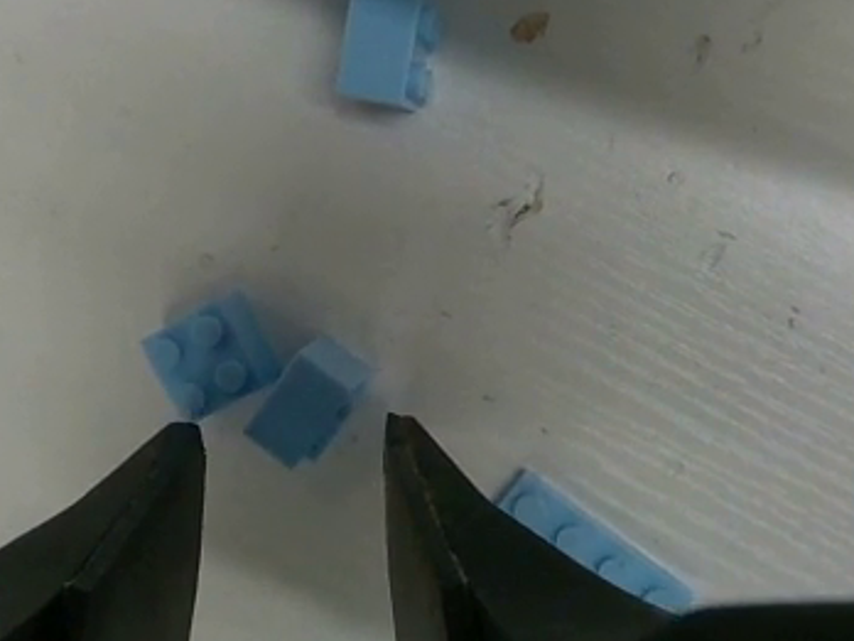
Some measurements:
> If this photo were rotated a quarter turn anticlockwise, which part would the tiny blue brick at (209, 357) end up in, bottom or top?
Bottom.
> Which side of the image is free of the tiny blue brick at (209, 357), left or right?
Right.
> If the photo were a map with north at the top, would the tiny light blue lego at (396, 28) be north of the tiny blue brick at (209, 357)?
Yes.
